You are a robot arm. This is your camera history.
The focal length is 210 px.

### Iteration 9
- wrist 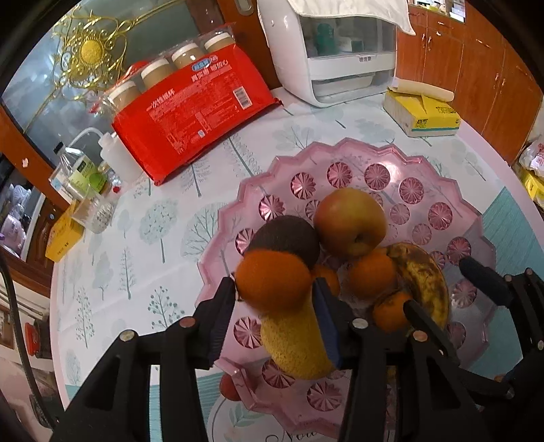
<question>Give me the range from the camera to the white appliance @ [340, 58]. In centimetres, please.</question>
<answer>Approx. 24.8 centimeters.</answer>

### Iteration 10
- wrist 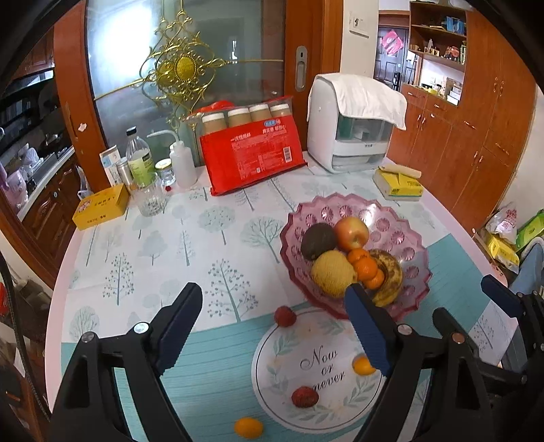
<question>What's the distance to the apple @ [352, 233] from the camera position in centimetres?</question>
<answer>Approx. 34.7 centimeters.</answer>
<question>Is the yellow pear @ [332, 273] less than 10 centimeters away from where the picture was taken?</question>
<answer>No.</answer>

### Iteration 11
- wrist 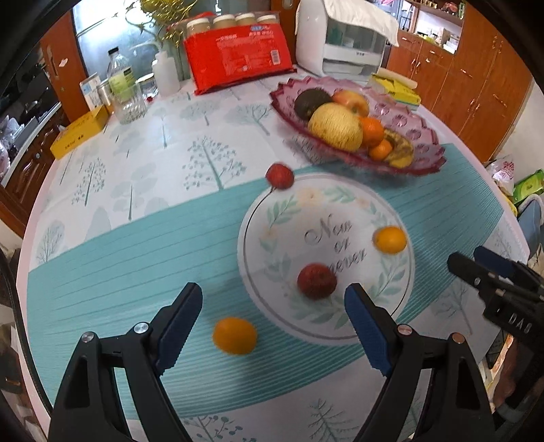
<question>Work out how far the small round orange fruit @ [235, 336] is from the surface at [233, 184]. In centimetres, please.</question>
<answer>Approx. 17.6 centimeters.</answer>
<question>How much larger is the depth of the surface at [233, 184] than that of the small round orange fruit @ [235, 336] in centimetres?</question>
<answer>Approx. 11.0 centimeters.</answer>
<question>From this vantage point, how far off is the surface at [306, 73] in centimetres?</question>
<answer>Approx. 48.4 centimeters.</answer>
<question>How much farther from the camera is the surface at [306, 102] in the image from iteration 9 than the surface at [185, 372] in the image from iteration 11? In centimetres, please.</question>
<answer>23.1 centimeters.</answer>
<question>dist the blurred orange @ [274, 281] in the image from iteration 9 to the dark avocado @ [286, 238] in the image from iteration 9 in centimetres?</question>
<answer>Approx. 5.9 centimeters.</answer>
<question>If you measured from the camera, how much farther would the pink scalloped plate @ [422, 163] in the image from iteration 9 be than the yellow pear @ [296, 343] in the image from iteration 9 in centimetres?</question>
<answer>Approx. 5.7 centimeters.</answer>
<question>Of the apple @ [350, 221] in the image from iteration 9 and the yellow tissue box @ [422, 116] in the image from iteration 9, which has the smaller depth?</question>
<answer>The apple.</answer>
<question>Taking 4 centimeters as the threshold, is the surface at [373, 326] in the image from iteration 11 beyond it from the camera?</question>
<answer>Yes.</answer>
